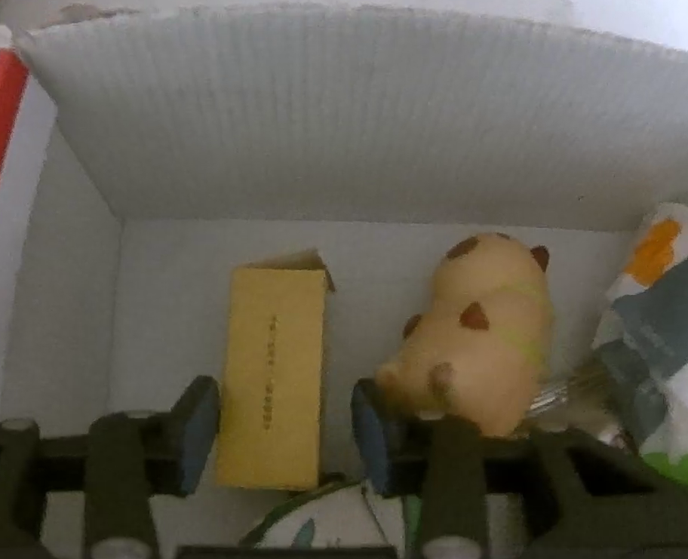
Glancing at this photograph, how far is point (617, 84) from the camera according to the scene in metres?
0.13

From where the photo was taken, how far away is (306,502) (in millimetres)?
138

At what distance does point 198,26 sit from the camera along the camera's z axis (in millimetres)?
118

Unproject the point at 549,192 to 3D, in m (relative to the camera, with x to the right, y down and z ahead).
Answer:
(0.074, -0.030, 0.191)

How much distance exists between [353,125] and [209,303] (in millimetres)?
86

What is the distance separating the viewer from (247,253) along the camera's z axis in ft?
0.68

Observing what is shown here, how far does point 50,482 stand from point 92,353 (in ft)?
0.31

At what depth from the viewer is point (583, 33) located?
0.397ft

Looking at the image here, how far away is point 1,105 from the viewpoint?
10.9 centimetres

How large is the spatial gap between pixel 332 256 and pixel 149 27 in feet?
0.37

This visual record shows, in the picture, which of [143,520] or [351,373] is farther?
[351,373]

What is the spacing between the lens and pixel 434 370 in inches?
5.73

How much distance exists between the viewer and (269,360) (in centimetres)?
14.6

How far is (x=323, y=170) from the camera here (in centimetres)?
17.8

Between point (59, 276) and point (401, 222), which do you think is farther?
point (401, 222)

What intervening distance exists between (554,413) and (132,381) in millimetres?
147

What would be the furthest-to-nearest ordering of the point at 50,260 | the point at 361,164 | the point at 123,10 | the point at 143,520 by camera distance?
the point at 123,10, the point at 361,164, the point at 50,260, the point at 143,520

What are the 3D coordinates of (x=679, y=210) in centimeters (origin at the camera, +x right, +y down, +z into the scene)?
(12.9, -2.5, 18.7)

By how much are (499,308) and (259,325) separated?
6.7 centimetres

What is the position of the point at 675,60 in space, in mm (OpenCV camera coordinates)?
(90, -56, 122)

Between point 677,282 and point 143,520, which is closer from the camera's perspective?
point 143,520

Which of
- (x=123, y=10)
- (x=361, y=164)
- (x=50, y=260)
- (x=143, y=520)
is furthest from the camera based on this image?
(x=123, y=10)

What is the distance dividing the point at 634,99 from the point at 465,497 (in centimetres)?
12.3
